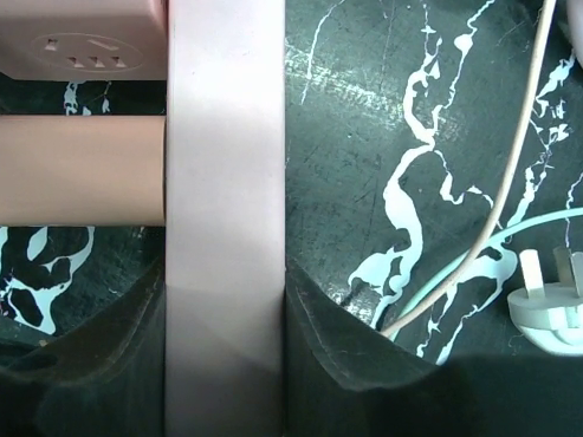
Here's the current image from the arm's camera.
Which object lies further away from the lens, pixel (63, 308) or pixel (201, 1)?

pixel (63, 308)

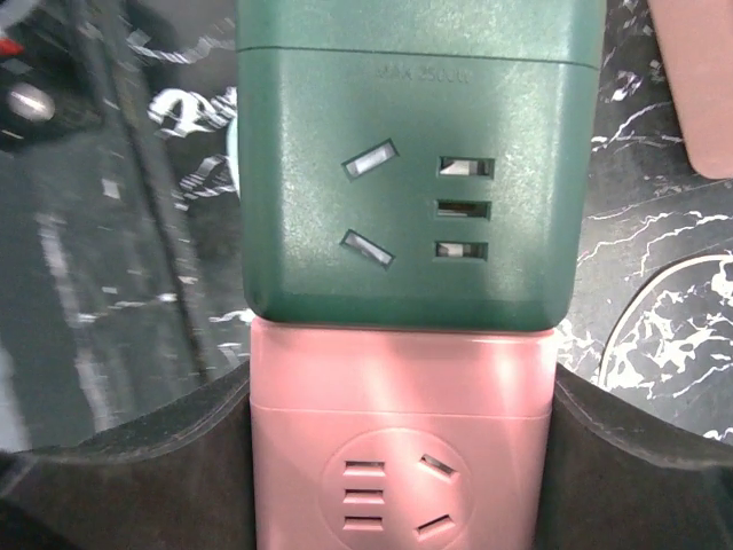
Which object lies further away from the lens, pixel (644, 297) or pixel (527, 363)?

pixel (644, 297)

